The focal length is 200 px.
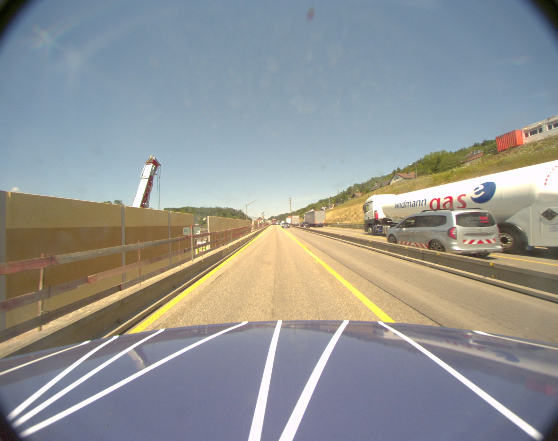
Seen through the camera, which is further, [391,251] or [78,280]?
[78,280]

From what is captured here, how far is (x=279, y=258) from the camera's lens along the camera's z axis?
9.00 m

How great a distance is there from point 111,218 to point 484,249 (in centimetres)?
1597

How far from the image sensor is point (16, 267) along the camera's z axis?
664cm

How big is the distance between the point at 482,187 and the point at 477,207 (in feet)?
2.85

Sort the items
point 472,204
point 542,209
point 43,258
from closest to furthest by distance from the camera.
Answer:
point 542,209
point 43,258
point 472,204

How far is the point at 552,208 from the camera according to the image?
6.38 metres

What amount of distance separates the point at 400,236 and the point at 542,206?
4.29 meters

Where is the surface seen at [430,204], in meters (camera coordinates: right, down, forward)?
(8.69, -1.07, 11.34)

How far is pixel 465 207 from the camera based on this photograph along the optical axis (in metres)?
9.21

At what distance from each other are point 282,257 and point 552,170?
10025 millimetres

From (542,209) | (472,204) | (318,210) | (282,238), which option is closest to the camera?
(542,209)

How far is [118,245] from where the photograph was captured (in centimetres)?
1099

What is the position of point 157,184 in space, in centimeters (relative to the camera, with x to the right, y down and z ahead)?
(-1536, -478, 2450)

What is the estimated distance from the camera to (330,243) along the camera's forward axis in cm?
1379

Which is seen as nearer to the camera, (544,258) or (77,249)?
(544,258)

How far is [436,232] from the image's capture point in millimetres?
7305

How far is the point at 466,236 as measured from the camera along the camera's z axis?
618cm

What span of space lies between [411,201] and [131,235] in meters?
18.0

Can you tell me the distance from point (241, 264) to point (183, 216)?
44.8 ft

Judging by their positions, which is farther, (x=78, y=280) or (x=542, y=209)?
(x=78, y=280)

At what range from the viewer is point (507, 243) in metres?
5.95

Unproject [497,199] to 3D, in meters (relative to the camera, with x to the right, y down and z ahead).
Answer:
(8.77, -0.93, 7.91)
